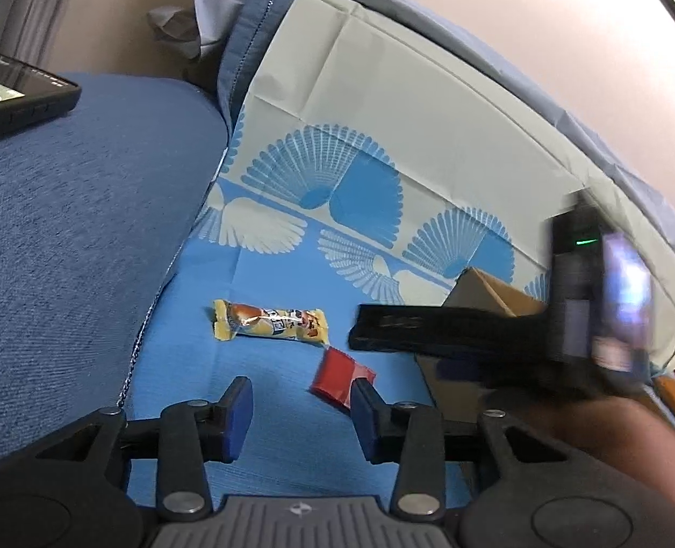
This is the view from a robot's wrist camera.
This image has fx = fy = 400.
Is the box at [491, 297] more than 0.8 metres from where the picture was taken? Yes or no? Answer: no
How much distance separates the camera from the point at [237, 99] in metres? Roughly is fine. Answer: The depth is 0.56 metres.
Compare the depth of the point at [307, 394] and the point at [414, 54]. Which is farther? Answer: Farther: the point at [414, 54]
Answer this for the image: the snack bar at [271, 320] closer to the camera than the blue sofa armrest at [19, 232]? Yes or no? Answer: no
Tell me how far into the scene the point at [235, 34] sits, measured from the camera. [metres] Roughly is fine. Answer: 0.53 metres or so.
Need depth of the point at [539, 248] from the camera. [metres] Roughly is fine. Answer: Looks like 0.80 metres.
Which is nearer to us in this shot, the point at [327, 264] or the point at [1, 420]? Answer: It's the point at [1, 420].
